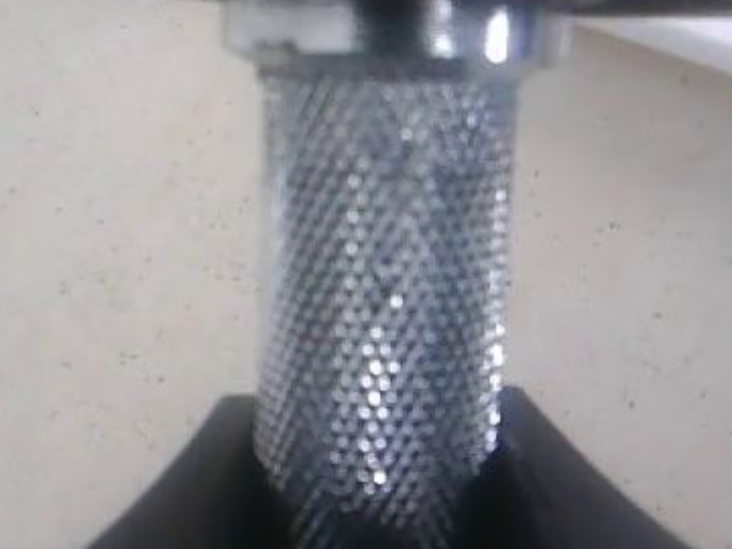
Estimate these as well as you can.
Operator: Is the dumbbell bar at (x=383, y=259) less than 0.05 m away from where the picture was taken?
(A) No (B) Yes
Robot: A
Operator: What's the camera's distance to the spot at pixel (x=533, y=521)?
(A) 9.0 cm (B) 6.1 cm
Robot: A
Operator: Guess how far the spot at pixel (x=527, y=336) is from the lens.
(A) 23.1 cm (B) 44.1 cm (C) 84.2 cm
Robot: A
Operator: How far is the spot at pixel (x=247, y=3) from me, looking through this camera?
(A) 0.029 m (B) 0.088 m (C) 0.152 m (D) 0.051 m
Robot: B
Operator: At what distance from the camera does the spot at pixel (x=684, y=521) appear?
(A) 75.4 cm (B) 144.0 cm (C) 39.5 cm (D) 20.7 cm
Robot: D
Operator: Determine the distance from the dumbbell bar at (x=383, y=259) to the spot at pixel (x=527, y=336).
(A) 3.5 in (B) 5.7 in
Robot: B
